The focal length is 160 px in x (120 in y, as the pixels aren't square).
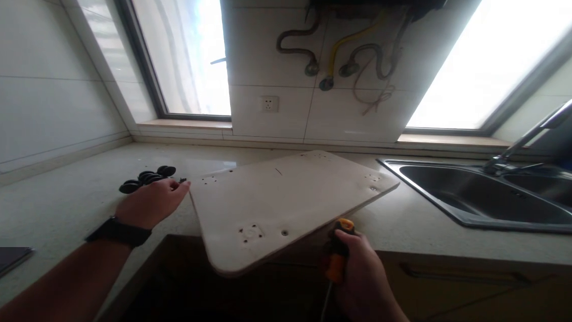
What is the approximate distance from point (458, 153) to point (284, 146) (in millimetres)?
949

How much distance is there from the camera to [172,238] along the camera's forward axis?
324 mm

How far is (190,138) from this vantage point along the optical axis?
31.11 inches

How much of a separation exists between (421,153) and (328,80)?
0.728 meters

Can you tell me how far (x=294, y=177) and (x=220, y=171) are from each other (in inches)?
8.07

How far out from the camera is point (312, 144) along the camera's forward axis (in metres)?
0.828

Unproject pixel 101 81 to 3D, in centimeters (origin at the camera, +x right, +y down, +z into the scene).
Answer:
(-79.5, -45.4, 57.9)

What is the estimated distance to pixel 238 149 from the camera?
0.810 meters

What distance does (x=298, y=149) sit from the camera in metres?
0.825

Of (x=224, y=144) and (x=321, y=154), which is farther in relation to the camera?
(x=224, y=144)

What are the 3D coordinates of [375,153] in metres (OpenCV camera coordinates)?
(0.471, -0.056, 0.896)

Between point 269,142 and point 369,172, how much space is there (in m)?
0.485

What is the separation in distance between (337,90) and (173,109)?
971 millimetres

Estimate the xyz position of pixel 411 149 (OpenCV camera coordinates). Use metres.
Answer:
(0.657, -0.083, 0.905)

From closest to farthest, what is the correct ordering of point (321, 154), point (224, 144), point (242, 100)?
1. point (321, 154)
2. point (242, 100)
3. point (224, 144)

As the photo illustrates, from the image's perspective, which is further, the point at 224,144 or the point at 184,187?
the point at 224,144

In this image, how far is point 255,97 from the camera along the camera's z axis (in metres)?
0.663

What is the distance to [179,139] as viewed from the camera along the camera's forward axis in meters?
0.794

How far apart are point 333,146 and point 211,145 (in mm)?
647

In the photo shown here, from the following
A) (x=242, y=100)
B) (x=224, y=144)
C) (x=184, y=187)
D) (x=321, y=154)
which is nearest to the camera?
(x=184, y=187)

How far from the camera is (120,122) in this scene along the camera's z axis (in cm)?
70.6

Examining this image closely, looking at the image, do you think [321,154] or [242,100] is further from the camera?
[242,100]

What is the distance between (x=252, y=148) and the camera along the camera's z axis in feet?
2.649
